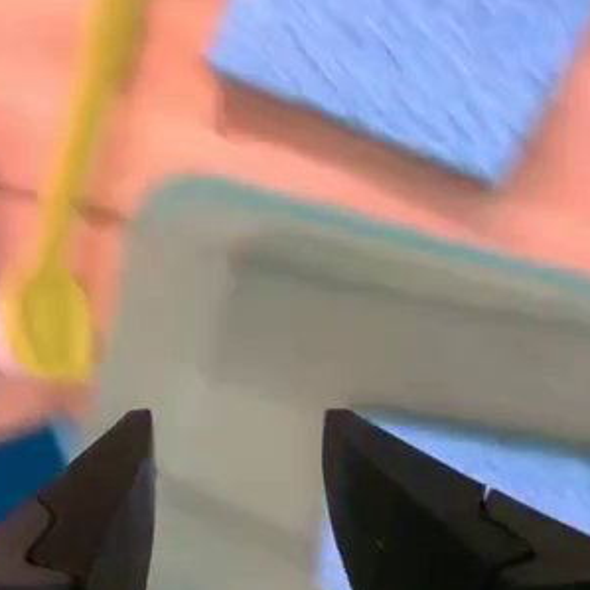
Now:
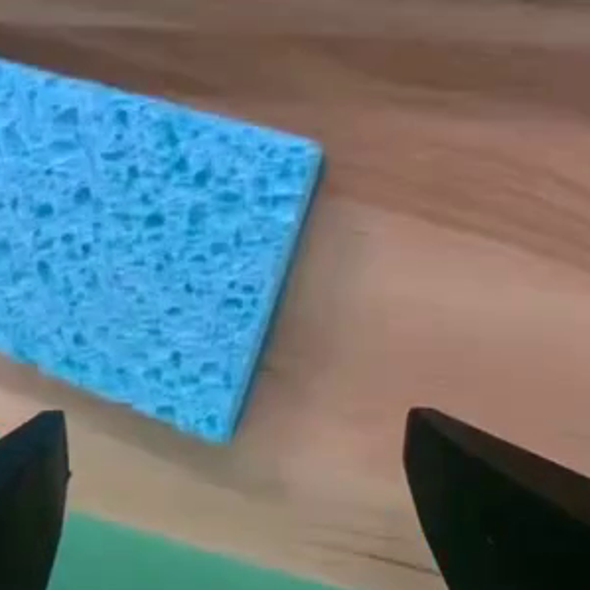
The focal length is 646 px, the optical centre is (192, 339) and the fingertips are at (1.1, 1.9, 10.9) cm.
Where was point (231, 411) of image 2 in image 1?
[516, 160]
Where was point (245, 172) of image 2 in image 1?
out of view
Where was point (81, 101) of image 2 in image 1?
out of view
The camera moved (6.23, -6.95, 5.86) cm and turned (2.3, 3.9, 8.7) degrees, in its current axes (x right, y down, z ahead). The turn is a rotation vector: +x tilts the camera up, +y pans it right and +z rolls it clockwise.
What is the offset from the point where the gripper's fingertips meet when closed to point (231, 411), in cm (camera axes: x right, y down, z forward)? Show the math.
Match in image 1: (516, 160)
Lens distortion: small
With the camera's turn undone = (516, 160) rotated by (-2.3, -3.9, -8.7) degrees = (432, 151)
Shift in y = 151 − 411 = -260 px
Pixels from centre = 151 − 339 = -188 px
Depth = (focal length × move down − pixels from centre × move ahead) ÷ shift = (646 × (-6.95) − (-188) × 5.86) ÷ (-260) = (-4489.7 − (-1101.68)) ÷ (-260) = -3388.02 ÷ (-260) = 13.0 cm
Right of the camera = (x − centre x) × depth ÷ focal length = (231 − 192) × 13.0 ÷ 646 = 0.8 cm
Down from the camera = (y − centre y) × depth ÷ focal length = (411 − 339) × 13.0 ÷ 646 = 1.4 cm
Offset = (right, down, depth) − fingertips = (0.8, 1.4, 13.0) − (1.1, 1.9, 10.9) = (-0.3, -0.5, 2.1) cm
Between the fingers? no
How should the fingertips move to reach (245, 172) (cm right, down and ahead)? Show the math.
Match in image 1: out of view, so can't triangulate
Depth ≈ 12.0 cm
Right of the camera = (x − centre x) × depth ÷ focal length = (245 − 192) × 12.0 ÷ 646 = 1.0 cm
Down from the camera = (y − centre y) × depth ÷ focal length = (172 − 339) × 12.0 ÷ 646 = -3.1 cm
Offset = (right, down, depth) − fingertips = (1.0, -3.1, 12.0) − (1.1, 1.9, 10.9) = (-0.1, -5.0, 1.1) cm
Between the fingers? no
